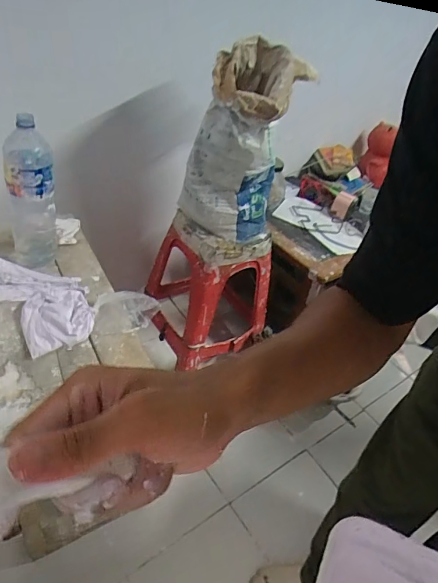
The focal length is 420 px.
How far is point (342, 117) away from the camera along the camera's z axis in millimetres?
1610

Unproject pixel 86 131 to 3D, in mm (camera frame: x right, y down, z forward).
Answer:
(-333, -404, 1052)

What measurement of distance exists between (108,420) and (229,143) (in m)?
0.826

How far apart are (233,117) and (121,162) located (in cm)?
42.0

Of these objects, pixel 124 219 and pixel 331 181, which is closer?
pixel 124 219

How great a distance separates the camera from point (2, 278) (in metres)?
0.824

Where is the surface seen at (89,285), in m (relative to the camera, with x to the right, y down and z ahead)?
(-0.270, -0.013, 0.870)

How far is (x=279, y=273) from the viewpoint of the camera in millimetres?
1296

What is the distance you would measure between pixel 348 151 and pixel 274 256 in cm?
70.5

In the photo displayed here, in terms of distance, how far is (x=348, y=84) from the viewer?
1523mm

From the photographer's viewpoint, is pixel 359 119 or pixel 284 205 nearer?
pixel 284 205

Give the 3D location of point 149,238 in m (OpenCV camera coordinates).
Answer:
(-0.261, -0.200, 1.569)

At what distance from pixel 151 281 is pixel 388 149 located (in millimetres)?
1150

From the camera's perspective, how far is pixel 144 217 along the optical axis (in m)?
1.467

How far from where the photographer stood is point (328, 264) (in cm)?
126.0

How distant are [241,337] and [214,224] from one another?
0.400m

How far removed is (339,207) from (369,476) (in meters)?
0.984

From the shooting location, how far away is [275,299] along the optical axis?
1.299 m

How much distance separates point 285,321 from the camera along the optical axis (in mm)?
1315

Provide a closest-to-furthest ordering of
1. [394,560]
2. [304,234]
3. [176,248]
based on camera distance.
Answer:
[394,560] < [176,248] < [304,234]

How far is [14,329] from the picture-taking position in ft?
2.494

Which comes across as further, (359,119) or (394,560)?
(359,119)

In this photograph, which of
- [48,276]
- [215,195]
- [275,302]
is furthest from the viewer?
[275,302]
